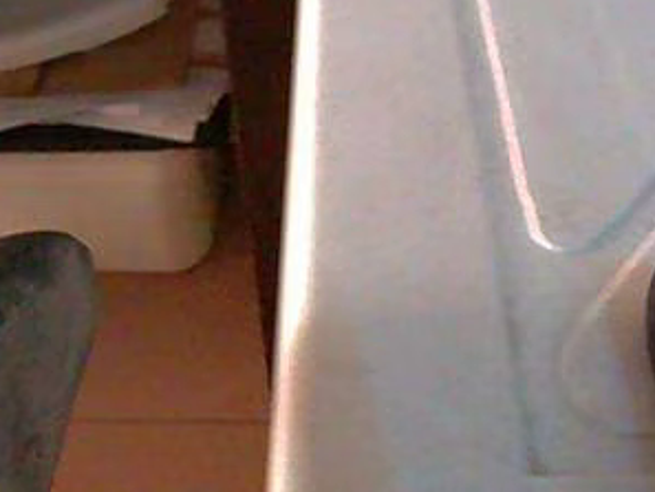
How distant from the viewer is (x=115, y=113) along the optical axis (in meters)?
0.80

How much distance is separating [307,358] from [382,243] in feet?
0.07

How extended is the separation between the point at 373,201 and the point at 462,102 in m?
0.03

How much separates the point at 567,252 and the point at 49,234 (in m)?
0.06

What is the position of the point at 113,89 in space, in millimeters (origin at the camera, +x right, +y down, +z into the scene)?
(-194, -142, 810)

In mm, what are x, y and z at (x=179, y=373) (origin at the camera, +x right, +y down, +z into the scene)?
(-143, 125, 873)

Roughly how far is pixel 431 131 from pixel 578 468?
0.181 ft

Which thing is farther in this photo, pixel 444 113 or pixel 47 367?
pixel 444 113

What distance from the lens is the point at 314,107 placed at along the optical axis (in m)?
0.13

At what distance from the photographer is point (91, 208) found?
85.8cm

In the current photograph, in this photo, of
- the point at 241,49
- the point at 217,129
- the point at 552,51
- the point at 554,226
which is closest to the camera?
the point at 554,226

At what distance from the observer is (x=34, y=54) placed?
0.82 meters

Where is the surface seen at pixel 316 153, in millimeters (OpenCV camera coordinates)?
(-2, -13, 125)

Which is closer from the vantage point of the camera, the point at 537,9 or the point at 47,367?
the point at 47,367

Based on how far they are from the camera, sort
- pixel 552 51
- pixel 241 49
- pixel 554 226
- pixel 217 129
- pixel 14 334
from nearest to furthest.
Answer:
1. pixel 14 334
2. pixel 554 226
3. pixel 552 51
4. pixel 241 49
5. pixel 217 129

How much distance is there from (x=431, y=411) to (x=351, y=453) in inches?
0.40

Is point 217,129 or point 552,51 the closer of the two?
point 552,51

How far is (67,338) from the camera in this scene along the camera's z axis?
0.318 ft

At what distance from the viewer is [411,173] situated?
123 millimetres

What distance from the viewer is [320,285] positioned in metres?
0.11

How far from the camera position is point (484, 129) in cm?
13.0

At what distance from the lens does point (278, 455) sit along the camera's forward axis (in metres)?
0.09
